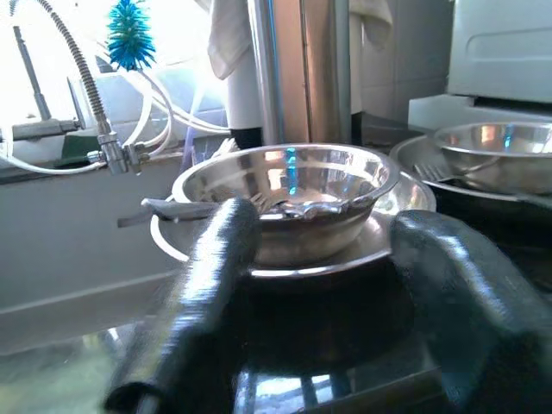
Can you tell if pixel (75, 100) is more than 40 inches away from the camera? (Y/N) N
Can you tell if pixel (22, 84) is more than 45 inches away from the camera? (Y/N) N
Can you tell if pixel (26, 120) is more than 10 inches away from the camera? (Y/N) Y
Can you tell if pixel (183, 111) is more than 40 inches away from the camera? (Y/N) N
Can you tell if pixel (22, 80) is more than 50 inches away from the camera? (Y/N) N
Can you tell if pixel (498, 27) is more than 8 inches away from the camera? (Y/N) Y
